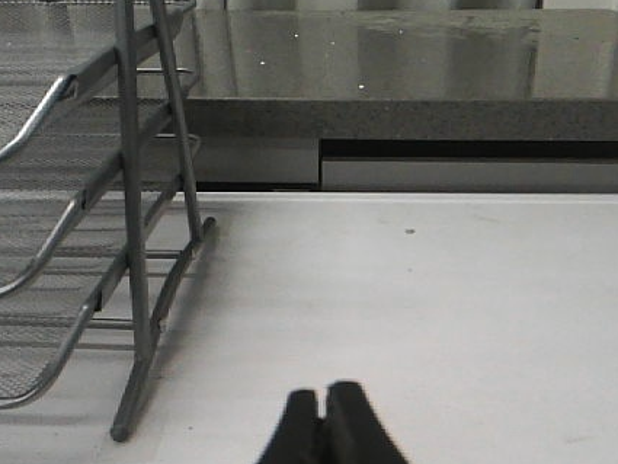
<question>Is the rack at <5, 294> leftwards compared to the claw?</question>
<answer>Yes.</answer>
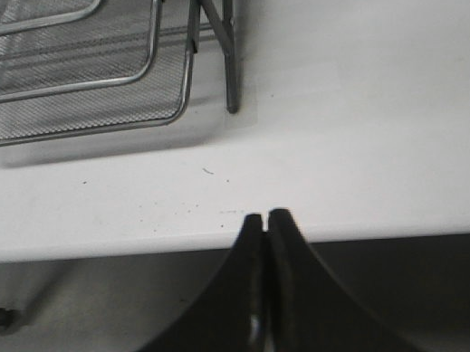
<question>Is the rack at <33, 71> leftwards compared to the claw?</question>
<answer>Yes.</answer>
